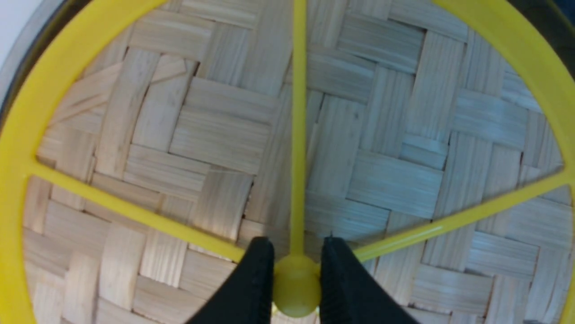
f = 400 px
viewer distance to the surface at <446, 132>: 13.3 cm
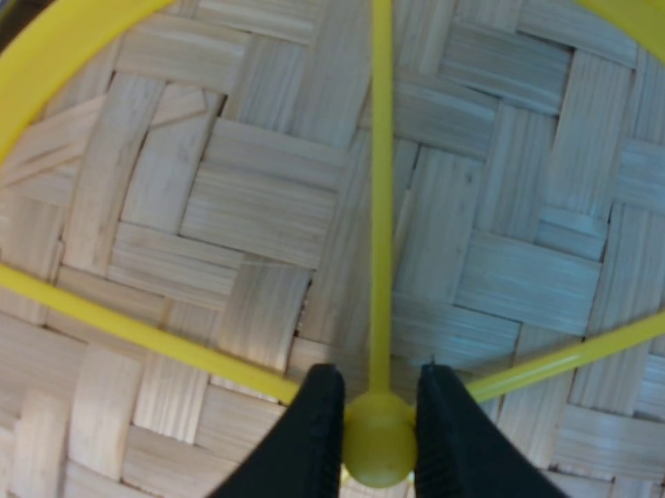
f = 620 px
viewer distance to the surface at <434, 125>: 12.9 cm
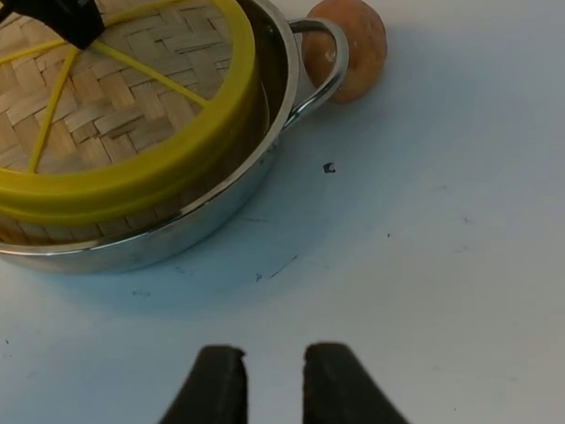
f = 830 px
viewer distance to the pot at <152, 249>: 50.7 cm
